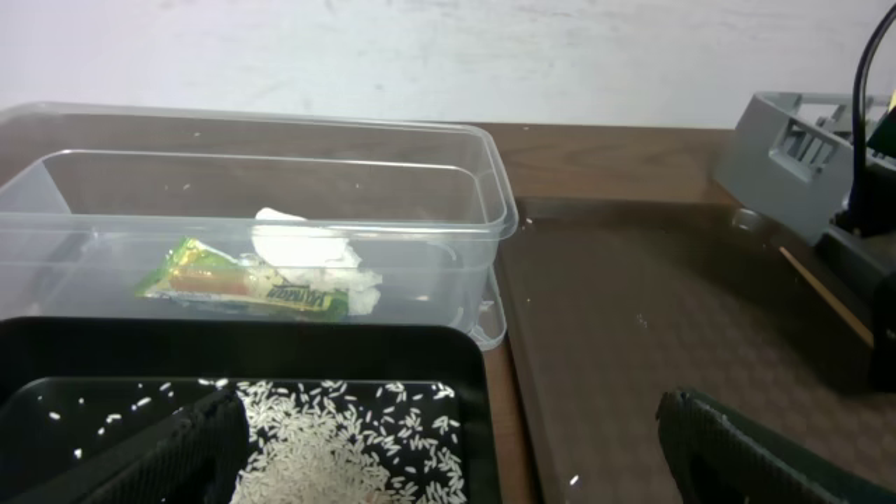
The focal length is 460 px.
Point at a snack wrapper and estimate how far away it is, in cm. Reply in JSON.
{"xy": [210, 280], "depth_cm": 25.1}
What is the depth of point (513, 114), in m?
0.597
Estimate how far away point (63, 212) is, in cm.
31.7
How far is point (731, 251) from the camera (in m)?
0.411
